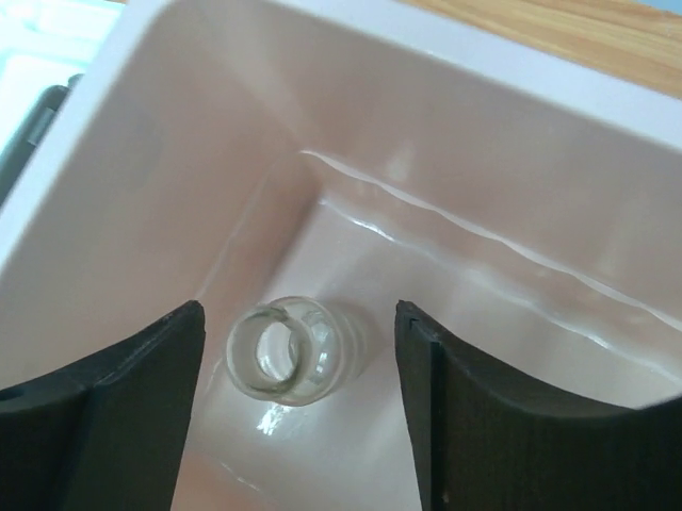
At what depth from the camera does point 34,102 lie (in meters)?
0.30

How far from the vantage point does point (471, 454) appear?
0.08m

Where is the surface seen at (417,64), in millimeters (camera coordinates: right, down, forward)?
(19, -49, 118)

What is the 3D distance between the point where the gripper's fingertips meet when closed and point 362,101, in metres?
0.07

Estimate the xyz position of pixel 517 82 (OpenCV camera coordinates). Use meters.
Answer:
(0.041, -0.040, 0.108)

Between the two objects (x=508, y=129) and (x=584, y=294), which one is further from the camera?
(x=584, y=294)

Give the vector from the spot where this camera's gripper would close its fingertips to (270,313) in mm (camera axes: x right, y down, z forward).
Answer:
(-14, 4, 30)

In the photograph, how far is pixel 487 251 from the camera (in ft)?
0.72

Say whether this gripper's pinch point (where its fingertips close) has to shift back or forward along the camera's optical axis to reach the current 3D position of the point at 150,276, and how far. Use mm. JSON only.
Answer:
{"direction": "forward", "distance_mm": 31}

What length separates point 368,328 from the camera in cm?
24.3

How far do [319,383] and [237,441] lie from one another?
0.306 feet

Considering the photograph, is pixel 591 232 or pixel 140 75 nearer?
pixel 140 75

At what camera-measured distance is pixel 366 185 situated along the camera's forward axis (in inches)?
8.75

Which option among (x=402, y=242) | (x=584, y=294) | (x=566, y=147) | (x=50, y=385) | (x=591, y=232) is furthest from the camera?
(x=402, y=242)

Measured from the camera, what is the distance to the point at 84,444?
0.228 feet

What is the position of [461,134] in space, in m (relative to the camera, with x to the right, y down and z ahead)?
(0.036, -0.036, 0.139)

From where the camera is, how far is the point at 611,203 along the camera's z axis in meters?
0.13

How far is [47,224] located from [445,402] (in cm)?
11.9

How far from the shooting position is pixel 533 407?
6.6 cm

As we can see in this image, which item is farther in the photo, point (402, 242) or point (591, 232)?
point (402, 242)

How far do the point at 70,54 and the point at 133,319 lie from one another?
0.23m

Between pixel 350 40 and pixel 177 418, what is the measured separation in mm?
110

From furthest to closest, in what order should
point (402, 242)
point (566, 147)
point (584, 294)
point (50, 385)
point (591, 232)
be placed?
point (402, 242) > point (584, 294) > point (591, 232) > point (566, 147) > point (50, 385)

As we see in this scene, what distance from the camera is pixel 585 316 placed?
0.734 ft

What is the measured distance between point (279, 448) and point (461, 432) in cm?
18.2

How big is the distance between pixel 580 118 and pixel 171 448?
0.13 m

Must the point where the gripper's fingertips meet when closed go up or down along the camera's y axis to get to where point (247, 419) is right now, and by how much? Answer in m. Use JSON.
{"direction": "down", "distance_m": 0.070}
